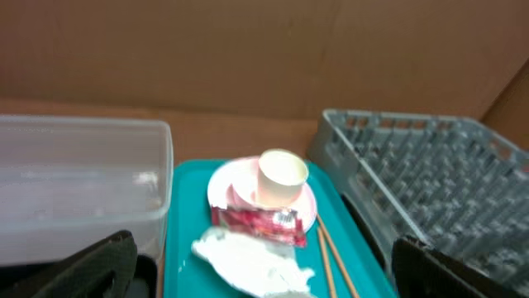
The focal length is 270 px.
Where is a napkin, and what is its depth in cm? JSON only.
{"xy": [249, 261], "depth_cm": 34.3}
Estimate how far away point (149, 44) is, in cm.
53.6
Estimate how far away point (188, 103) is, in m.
0.64
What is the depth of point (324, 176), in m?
0.54
